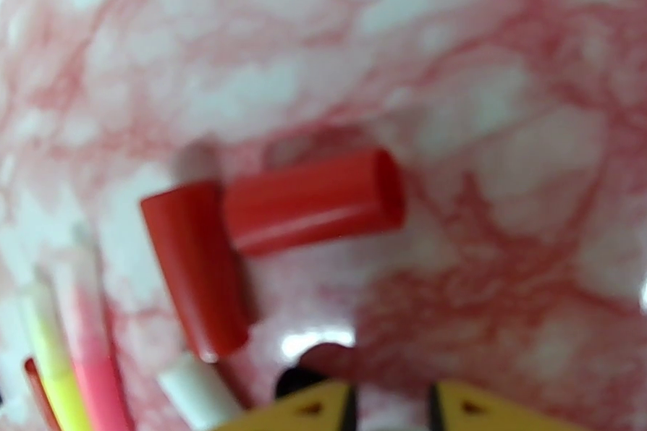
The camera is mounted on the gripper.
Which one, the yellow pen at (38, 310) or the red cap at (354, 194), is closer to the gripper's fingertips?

the red cap

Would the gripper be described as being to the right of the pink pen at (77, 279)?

yes

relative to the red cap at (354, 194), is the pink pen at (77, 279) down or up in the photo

down

